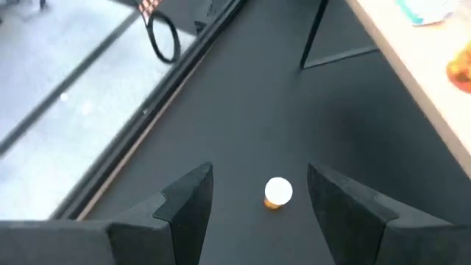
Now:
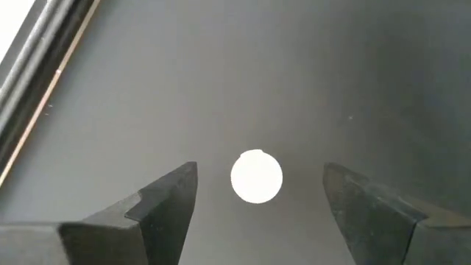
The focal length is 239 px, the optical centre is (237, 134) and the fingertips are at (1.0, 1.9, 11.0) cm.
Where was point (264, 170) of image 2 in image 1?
[282, 188]
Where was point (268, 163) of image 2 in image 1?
[285, 184]
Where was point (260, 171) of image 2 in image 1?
[281, 188]
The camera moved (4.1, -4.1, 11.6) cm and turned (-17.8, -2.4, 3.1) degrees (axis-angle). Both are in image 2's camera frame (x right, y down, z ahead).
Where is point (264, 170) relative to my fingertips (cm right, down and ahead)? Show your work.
Same point in image 1: (282, 188)
Lens distortion: small
Corrected for the turn = (282, 188) rotated by (17.8, 2.4, -3.1) degrees = (292, 110)
Parallax in y = 110 - 170 = -60 px
Pixels from centre = 110 - 134 = -24 px
Depth = (focal length · move down - pixels from centre · move ahead) / parallax = (239 · (-4.1) - (-24) · 11.6) / (-60) = (-979.9 - (-278.4)) / (-60) = -701.5 / (-60) = 11.7 cm
Right of the camera = (x - centre x) · depth / focal length = (264 - 237) · 11.7 / 239 = 1.3 cm
Down from the camera = (y - centre y) · depth / focal length = (170 - 134) · 11.7 / 239 = 1.8 cm
Offset = (right, down, depth) - fingertips = (1.3, 1.8, 11.7) - (1.0, 1.9, 11.0) = (0.3, -0.1, 0.7) cm
Is that point where the fingertips would close? maybe
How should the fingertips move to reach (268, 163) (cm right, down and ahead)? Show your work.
Same point in image 1: (285, 184)
Lens distortion: small
Corrected for the turn = (285, 184) rotated by (17.8, 2.4, -3.1) degrees = (295, 106)
Parallax in y = 106 - 163 = -57 px
Pixels from centre = 106 - 134 = -28 px
Depth = (focal length · move down - pixels from centre · move ahead) / parallax = (239 · (-4.1) - (-28) · 11.6) / (-57) = (-979.9 - (-324.8)) / (-57) = -655.1 / (-57) = 11.5 cm
Right of the camera = (x - centre x) · depth / focal length = (268 - 237) · 11.5 / 239 = 1.5 cm
Down from the camera = (y - centre y) · depth / focal length = (163 - 134) · 11.5 / 239 = 1.4 cm
Offset = (right, down, depth) - fingertips = (1.5, 1.4, 11.5) - (1.0, 1.9, 11.0) = (0.5, -0.5, 0.5) cm
Is that point where the fingertips would close? maybe
